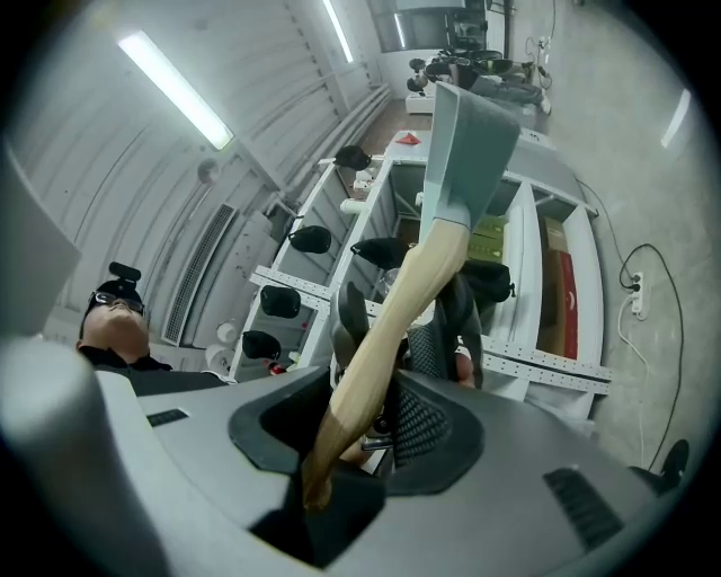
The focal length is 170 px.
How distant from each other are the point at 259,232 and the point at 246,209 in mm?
454

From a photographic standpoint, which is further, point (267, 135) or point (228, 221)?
point (267, 135)

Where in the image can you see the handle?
(393, 316)

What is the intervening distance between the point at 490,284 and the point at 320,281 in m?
1.251

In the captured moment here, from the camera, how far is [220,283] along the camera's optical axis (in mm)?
1312

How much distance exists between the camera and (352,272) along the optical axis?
36.67 inches

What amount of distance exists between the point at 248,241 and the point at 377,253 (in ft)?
4.491

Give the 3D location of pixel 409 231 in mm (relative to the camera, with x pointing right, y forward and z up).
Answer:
(464, 1540, 508)

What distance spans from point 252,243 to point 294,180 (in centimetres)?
86.1

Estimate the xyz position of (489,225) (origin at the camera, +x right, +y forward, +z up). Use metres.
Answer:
(0.852, 0.938, 0.392)

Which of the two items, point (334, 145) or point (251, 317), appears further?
point (334, 145)

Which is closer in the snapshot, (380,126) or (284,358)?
(284,358)

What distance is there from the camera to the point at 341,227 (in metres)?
1.561

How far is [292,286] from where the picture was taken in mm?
891

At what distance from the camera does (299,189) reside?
1.767m

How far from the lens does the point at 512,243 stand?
764mm

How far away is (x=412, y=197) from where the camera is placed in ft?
4.256

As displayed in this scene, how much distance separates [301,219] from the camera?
1049 mm
